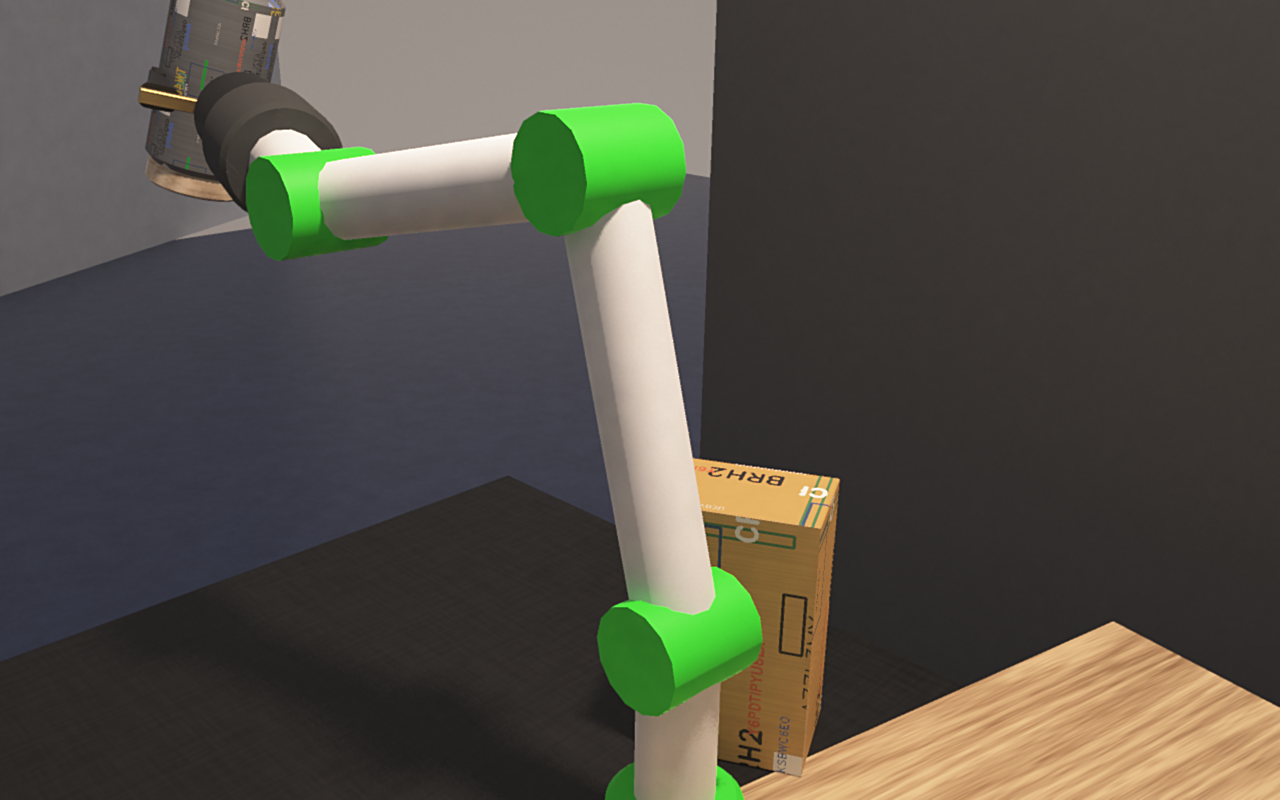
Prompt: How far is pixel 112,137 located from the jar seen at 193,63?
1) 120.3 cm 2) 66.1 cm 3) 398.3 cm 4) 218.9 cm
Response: 3)

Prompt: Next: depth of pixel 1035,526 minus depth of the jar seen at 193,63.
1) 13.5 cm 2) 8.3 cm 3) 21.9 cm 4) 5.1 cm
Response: 3)

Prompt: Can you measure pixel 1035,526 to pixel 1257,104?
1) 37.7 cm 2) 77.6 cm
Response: 1)

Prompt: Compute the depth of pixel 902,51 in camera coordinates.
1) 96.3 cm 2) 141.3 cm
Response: 1)

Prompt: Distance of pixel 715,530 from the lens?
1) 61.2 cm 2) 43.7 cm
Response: 1)

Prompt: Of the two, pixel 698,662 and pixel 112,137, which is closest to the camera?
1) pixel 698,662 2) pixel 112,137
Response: 1)

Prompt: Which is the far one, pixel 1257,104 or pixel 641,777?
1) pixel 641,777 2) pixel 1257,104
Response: 2)

